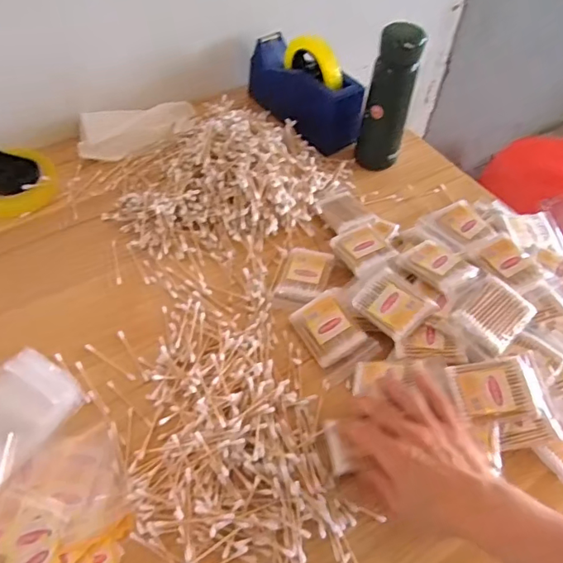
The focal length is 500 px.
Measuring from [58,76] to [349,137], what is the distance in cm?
46.7

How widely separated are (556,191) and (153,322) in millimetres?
1216

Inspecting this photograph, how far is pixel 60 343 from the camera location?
0.577 meters

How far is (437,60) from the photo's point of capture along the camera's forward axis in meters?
1.186

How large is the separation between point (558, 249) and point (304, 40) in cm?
47.0

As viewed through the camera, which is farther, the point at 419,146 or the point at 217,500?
the point at 419,146

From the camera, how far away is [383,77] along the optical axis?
0.672 meters

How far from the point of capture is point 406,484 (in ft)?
1.407

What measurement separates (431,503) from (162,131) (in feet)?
2.135

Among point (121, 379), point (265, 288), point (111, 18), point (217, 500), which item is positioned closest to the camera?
point (217, 500)

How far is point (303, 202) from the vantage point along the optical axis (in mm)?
692

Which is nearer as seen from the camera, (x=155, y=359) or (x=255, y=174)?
(x=155, y=359)

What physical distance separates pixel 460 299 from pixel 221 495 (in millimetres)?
323

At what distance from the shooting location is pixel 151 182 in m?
0.739

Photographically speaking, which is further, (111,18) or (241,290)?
(111,18)

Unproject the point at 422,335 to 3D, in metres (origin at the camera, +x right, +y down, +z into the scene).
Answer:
(0.156, 0.059, 0.555)

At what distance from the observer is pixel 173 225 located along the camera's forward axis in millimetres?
663

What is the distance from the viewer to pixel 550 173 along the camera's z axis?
1.356 metres

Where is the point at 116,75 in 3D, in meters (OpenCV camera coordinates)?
(-0.269, -0.337, 0.816)

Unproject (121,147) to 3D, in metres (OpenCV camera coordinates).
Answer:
(-0.250, -0.209, 0.781)

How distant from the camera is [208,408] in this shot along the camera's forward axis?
500mm

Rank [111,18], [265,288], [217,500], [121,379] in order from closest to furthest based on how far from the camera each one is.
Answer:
[217,500], [121,379], [265,288], [111,18]

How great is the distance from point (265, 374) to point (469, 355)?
0.711ft
